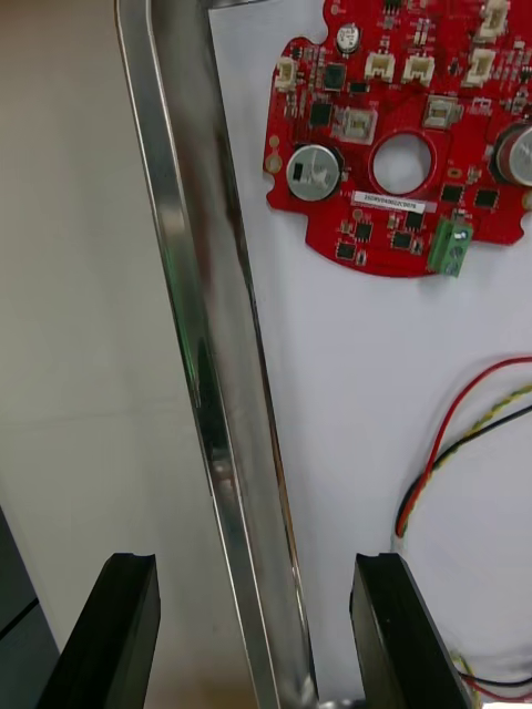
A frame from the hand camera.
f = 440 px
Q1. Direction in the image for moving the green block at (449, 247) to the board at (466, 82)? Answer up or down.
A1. Up

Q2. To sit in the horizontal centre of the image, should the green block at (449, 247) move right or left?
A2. Left

